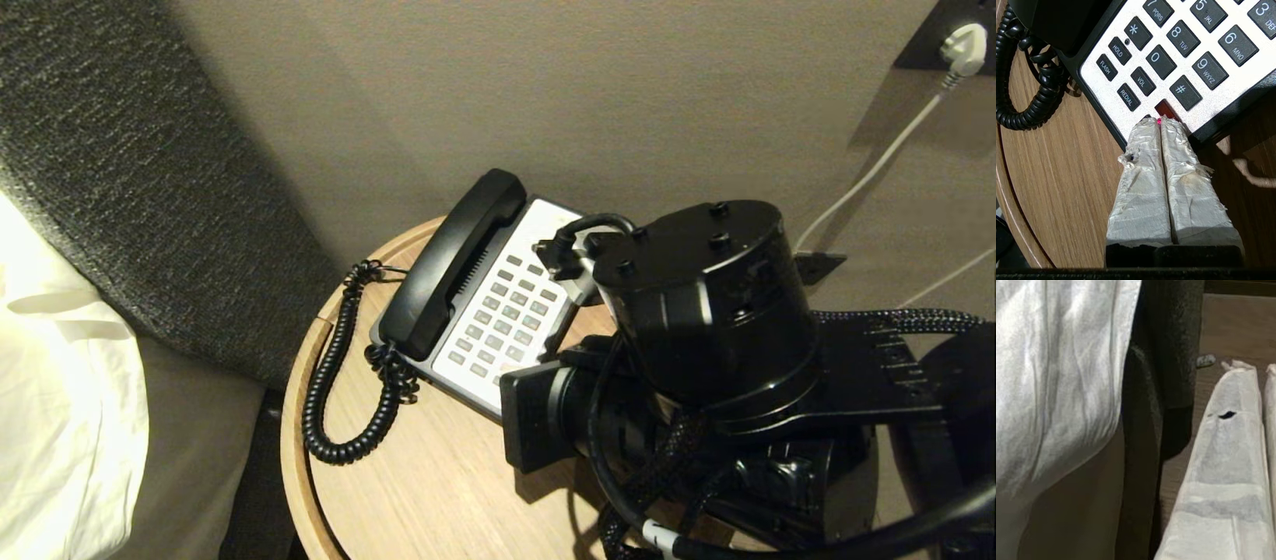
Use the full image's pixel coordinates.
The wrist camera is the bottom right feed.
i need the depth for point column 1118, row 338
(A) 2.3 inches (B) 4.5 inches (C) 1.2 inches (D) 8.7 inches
D

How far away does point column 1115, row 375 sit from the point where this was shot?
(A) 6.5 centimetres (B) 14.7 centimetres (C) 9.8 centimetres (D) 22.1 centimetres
D

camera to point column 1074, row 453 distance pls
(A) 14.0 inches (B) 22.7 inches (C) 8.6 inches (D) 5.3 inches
C

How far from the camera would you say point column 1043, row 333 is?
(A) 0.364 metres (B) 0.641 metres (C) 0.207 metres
C

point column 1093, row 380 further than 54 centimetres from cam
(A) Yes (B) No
B

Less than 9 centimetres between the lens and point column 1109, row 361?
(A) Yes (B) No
B

